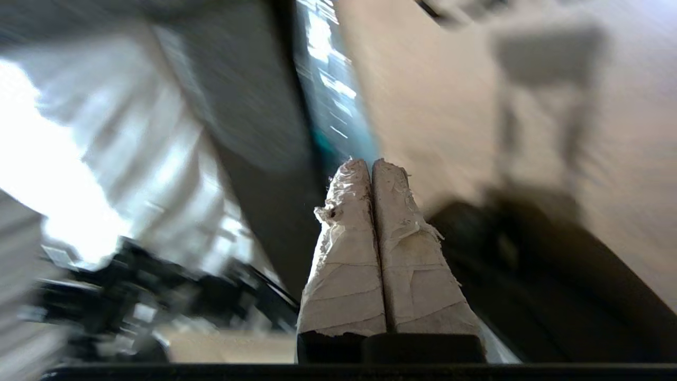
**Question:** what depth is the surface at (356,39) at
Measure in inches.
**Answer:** Approximately 26.9 inches.

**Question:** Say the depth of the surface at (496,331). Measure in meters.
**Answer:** 0.362 meters, roughly.

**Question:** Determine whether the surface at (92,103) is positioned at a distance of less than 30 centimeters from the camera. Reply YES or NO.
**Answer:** NO

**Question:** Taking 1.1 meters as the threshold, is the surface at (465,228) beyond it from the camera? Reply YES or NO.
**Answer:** NO

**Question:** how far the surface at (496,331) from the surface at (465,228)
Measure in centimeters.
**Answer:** About 18.4 centimeters, straight-line.

